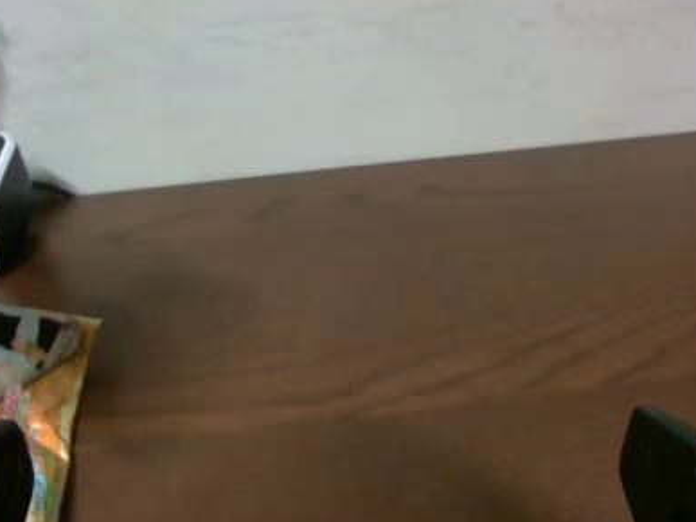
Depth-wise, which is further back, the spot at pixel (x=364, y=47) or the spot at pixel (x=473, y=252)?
The spot at pixel (x=364, y=47)
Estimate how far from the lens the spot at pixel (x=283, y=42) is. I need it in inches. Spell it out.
Twenty-two inches
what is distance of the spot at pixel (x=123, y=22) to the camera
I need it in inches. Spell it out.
Twenty inches
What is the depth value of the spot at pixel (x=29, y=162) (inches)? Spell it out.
Twenty-two inches
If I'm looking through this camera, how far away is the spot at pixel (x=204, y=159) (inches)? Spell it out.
Twenty-three inches
